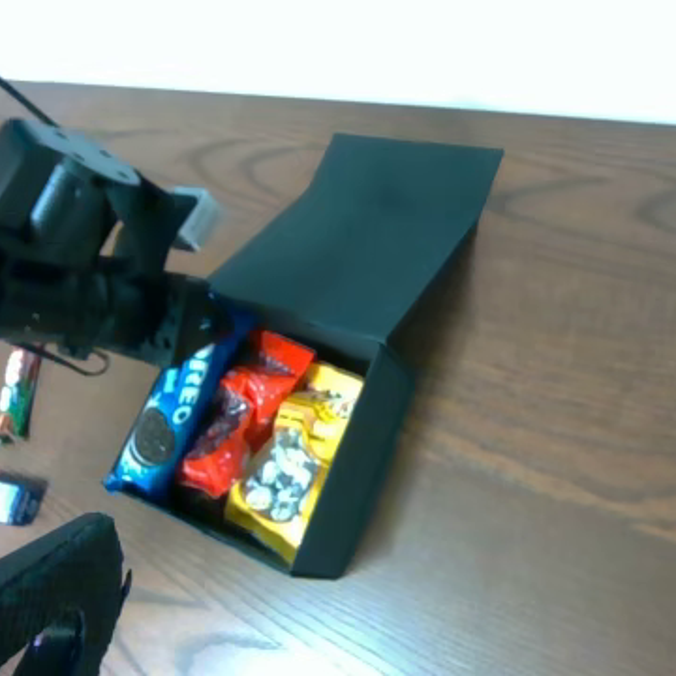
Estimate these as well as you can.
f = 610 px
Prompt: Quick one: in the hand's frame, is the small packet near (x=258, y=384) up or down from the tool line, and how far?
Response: Down by 18.2 centimetres

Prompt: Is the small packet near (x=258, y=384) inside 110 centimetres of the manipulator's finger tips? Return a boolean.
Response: True

